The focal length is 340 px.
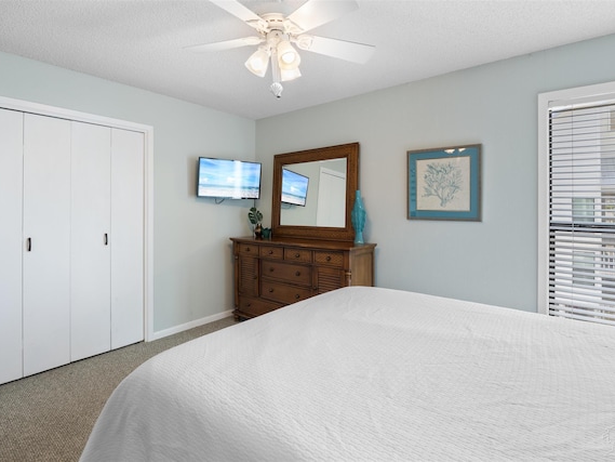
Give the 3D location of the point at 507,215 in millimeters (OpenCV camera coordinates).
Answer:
(1538, -116, 2569)

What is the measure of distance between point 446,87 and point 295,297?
234 centimetres

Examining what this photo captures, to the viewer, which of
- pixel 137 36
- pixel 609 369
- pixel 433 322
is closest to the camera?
pixel 609 369

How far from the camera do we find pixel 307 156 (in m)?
3.80

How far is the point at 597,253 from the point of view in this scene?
2.28 metres

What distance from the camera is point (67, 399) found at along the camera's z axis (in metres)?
2.39

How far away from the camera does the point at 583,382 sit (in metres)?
1.01

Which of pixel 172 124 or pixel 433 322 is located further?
pixel 172 124

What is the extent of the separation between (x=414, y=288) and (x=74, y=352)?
3.01 m

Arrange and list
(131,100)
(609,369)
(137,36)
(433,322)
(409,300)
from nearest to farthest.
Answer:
(609,369)
(433,322)
(409,300)
(137,36)
(131,100)

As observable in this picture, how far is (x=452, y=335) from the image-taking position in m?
1.41

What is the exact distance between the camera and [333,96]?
11.4 ft

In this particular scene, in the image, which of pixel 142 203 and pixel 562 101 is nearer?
pixel 562 101

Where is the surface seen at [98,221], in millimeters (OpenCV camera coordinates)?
(-1856, -86, 3084)

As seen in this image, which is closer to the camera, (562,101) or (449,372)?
(449,372)

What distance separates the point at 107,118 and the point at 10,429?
2.40 meters

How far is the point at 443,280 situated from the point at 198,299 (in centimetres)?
263

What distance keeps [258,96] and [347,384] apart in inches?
123

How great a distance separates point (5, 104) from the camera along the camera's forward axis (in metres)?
2.57

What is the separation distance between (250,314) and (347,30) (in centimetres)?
293

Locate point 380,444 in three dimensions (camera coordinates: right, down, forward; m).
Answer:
(0.17, 0.48, 0.77)

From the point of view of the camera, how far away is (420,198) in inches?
118

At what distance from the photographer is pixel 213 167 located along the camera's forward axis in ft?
12.4
